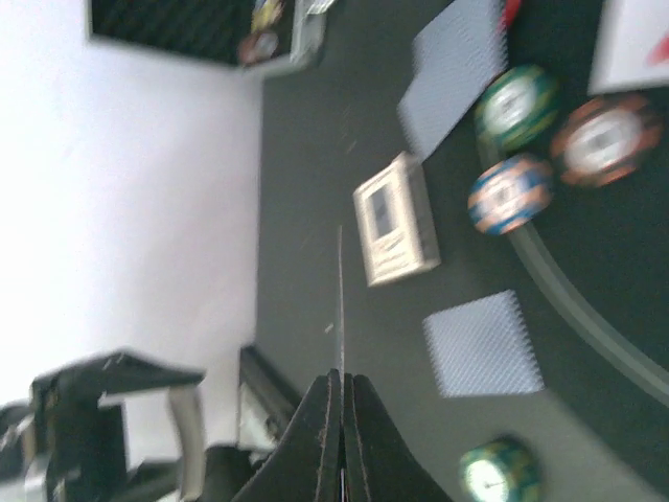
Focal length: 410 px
Question: Judging from the image, how far is pixel (358,288) from pixel (253,470)?
A: 226 millimetres
B: 467 millimetres
Answer: A

Question: What's the z-distance of pixel (253,470) from the camera?
A: 434 millimetres
B: 782 millimetres
Answer: A

Question: What is the distance between the camera and pixel (358,288)?
A: 1261 millimetres
B: 723 millimetres
C: 2199 millimetres
D: 415 millimetres
Answer: D

Question: What's the depth to pixel (15,197)?
A: 560 millimetres
B: 330 millimetres
Answer: A

Question: Camera distance of pixel (204,70)?
A: 653 millimetres
B: 1009 millimetres
Answer: A

